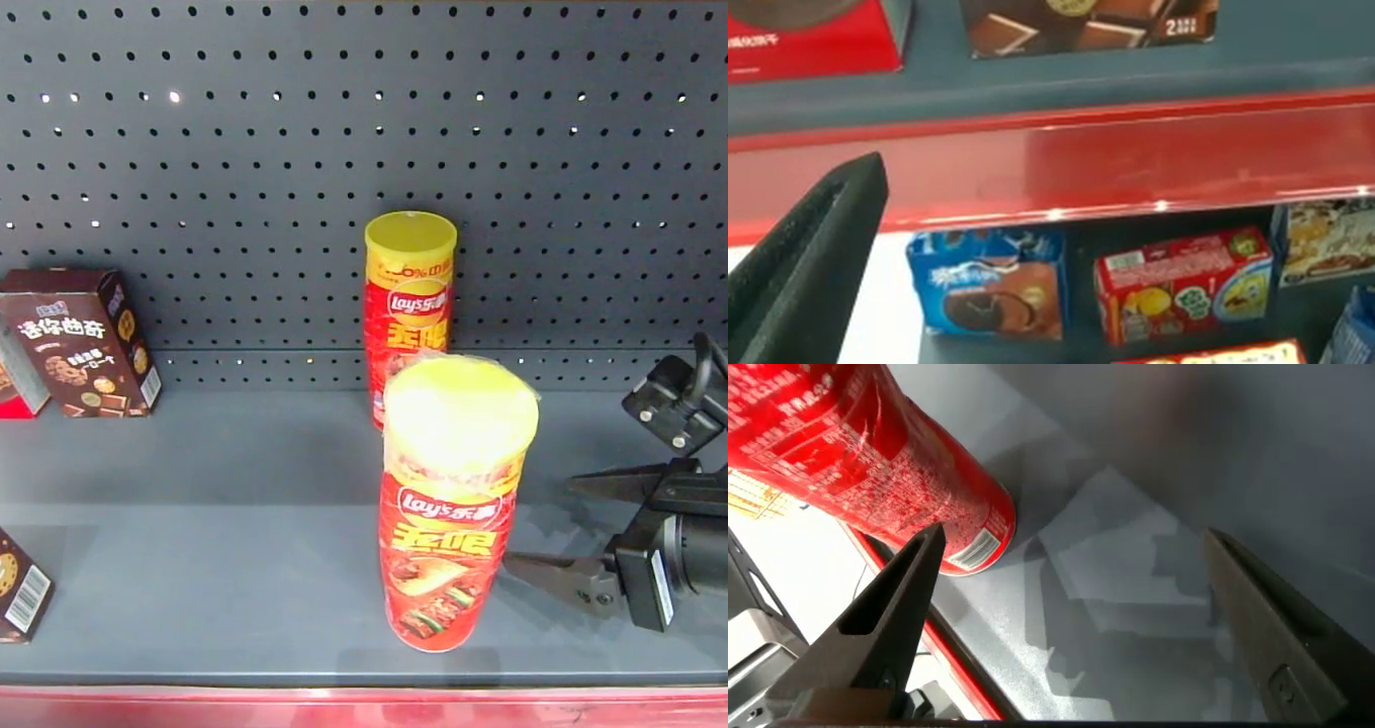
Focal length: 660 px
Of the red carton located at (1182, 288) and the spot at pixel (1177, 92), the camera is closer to the spot at pixel (1177, 92).
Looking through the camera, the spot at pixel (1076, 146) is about 211 mm away.
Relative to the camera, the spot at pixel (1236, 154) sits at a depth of 215 mm.
